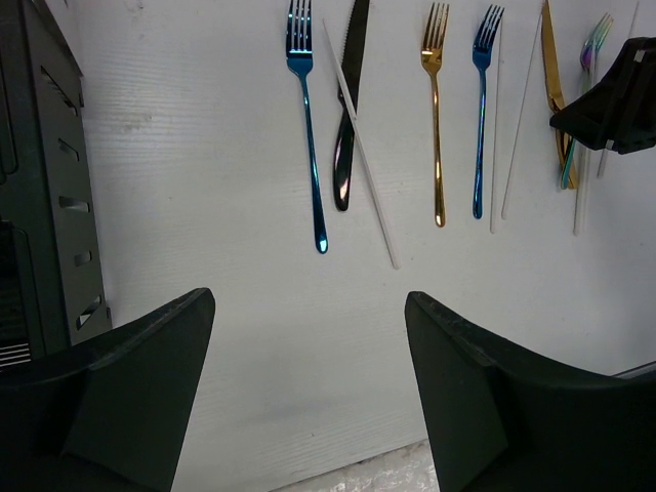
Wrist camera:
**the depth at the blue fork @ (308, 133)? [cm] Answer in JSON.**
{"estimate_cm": 35.0}

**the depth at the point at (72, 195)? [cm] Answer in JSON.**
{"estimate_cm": 21.8}

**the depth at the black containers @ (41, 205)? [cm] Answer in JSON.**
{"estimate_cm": 17.3}

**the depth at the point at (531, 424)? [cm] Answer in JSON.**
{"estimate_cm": 6.1}

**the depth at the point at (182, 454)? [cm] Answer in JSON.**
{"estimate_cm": 32.8}

